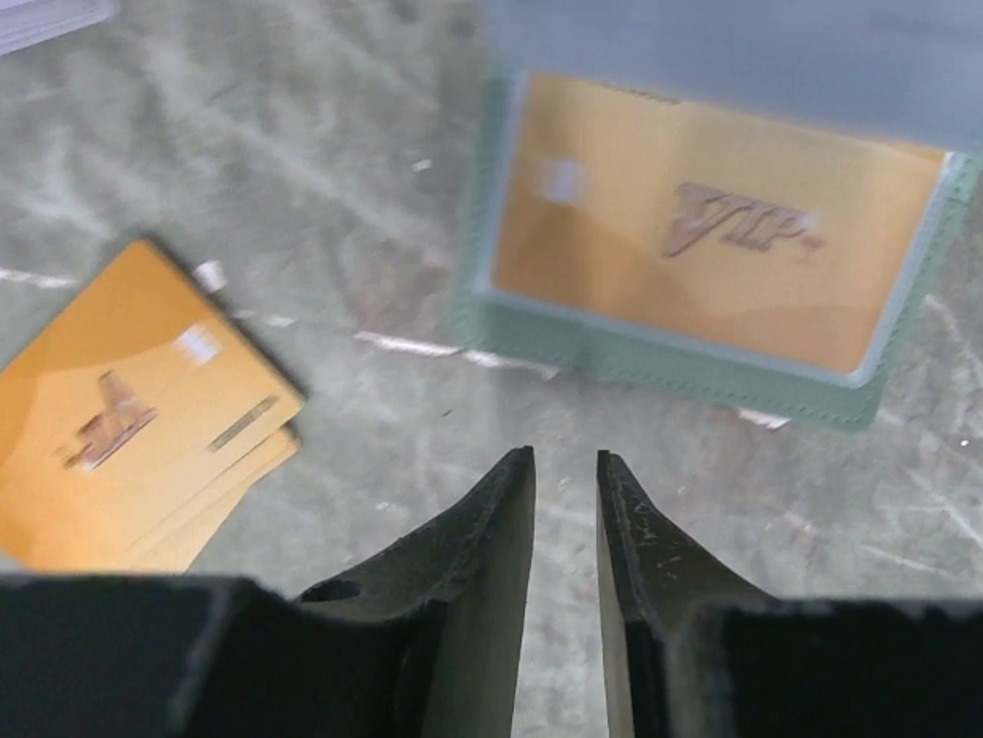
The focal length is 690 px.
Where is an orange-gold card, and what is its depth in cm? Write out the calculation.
Position in the image: (129, 406)
Edge pixels: (38, 337), (195, 495)
Span in the image = √((195 - 38)² + (495 - 337)²) = 223 px
Actual span ≈ 5.4 cm
Depth = focal length × actual span / span in the image = 690 × 5.4 / 223 = 16.7 cm
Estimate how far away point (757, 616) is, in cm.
3.3
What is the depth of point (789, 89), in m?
0.139
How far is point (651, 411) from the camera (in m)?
0.173
